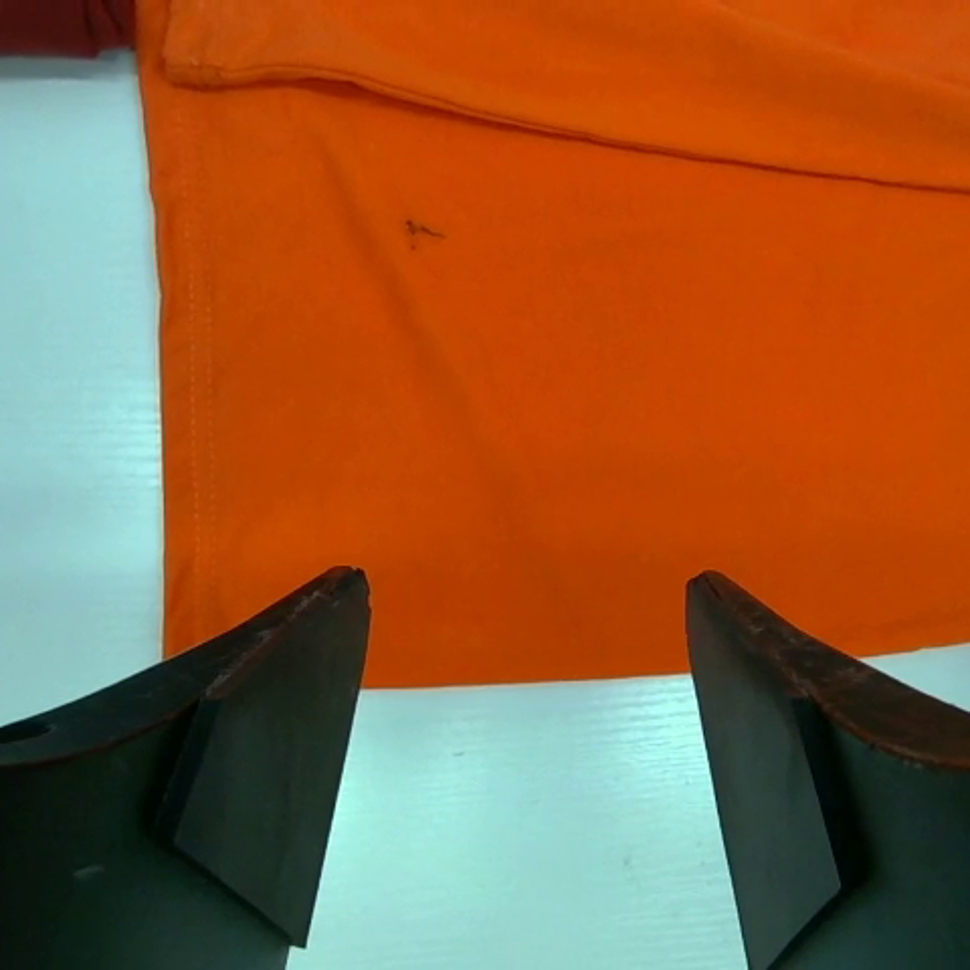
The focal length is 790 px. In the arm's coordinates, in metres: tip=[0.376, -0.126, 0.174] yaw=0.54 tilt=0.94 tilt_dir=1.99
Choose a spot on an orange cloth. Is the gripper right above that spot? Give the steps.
Orange cloth: pixel (506, 364)
Where the gripper would land: (481, 555)
Error right in the image ≈ 0.010 m
Error up in the image ≈ 0.073 m
Image right, in the arm's axes = (cos(yaw), sin(yaw)) = (cos(0.54), sin(0.54)) = (0.858, 0.514)
Image up, in the arm's axes = (-sin(yaw), cos(yaw)) = (-0.514, 0.858)
Move = error right × image right + error up × image up = 0.010 × (0.858, 0.514) + 0.073 × (-0.514, 0.858) = (-0.029, 0.068) m
New position = tip + move = (0.376, -0.126) + (-0.029, 0.068) = (0.347, -0.058) m
Length of the move = √((-0.029)² + 0.068²) = 0.074 m
Lined up (within 0.02 m)? 0.074 ≥ 0.02, so no
